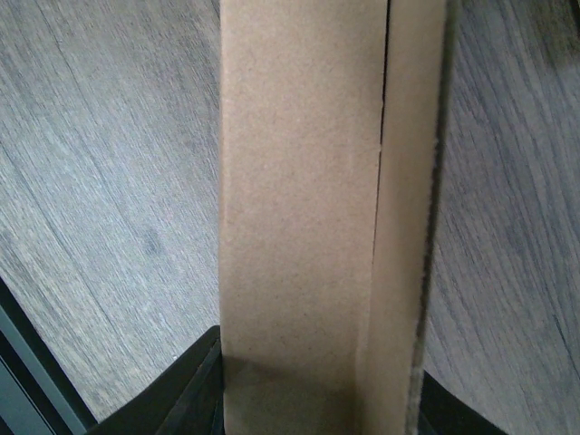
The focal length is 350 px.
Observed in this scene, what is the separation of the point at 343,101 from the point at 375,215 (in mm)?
24

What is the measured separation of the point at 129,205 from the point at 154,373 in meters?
0.107

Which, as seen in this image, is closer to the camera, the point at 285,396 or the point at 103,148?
the point at 285,396

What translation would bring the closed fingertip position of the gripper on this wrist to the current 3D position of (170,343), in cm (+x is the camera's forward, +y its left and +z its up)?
(12.4, 7.5, -4.4)

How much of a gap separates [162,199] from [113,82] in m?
0.069

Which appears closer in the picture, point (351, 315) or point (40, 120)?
point (351, 315)

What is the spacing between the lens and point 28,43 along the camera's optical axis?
188 millimetres

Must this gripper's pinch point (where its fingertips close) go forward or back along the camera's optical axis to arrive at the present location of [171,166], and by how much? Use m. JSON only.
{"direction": "forward", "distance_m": 0.108}

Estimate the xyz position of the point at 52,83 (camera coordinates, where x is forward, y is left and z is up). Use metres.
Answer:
(0.192, 0.130, 0.073)

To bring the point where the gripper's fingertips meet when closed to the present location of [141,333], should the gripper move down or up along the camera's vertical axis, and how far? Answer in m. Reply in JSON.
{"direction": "down", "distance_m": 0.038}

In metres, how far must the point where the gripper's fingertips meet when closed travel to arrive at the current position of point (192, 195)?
0.134

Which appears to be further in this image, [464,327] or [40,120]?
[464,327]

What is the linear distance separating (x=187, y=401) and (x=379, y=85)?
68mm

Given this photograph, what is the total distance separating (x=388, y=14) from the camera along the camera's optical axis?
0.216 feet

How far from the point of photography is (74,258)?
0.680 ft

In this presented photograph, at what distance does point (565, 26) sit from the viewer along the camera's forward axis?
0.209 metres

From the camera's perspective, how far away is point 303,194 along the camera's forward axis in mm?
73

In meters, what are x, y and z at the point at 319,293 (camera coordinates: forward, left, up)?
(0.077, -0.007, -0.016)

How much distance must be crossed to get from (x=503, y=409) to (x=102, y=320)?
27.5 cm

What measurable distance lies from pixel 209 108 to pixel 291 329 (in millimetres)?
156

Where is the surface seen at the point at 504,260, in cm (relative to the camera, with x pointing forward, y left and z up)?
(22.8, -14.1, -2.8)

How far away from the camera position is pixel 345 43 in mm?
67

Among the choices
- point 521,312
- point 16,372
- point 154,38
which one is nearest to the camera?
point 154,38

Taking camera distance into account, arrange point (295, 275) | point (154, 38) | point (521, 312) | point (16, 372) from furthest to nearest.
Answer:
point (521, 312) → point (16, 372) → point (154, 38) → point (295, 275)

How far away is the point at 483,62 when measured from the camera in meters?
0.208

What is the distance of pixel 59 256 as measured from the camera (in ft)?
0.677

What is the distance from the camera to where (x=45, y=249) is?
205 millimetres
